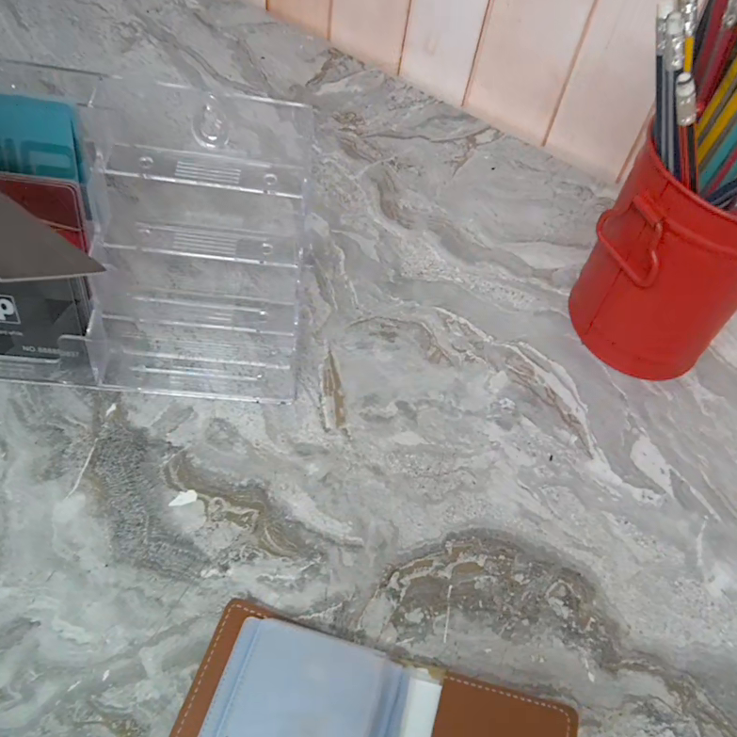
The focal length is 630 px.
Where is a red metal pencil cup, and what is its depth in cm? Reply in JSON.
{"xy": [681, 258], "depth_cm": 32.3}
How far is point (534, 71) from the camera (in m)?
0.51
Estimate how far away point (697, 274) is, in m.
0.33
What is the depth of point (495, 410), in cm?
36.5
